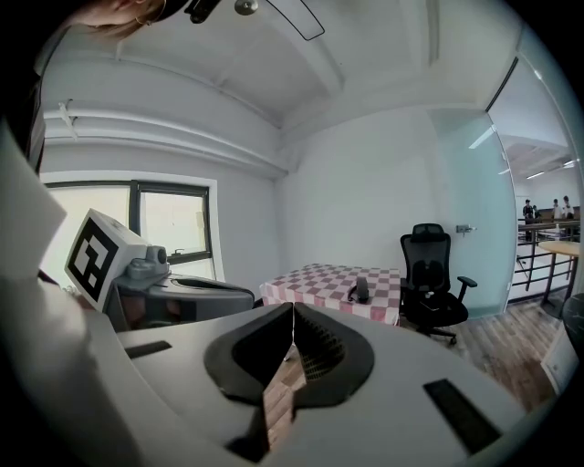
<question>depth of the point at [236, 204]
A) 1.71 m
B) 3.40 m</question>
<answer>A) 1.71 m</answer>
<question>Between the point at [290, 254] and the point at [219, 191], which is nearer the lens?
A) the point at [219, 191]
B) the point at [290, 254]</question>
<answer>A) the point at [219, 191]</answer>
<question>Which of these two is further from the camera: the point at [403, 164], the point at [255, 187]?
A) the point at [255, 187]
B) the point at [403, 164]</question>
<answer>A) the point at [255, 187]</answer>
<question>i need the depth for the point at [247, 224]
A) 1.84 m
B) 1.27 m</question>
<answer>A) 1.84 m</answer>
<question>Depth reading at the point at [182, 268]?
A) 0.74 m
B) 1.34 m</question>
<answer>B) 1.34 m</answer>
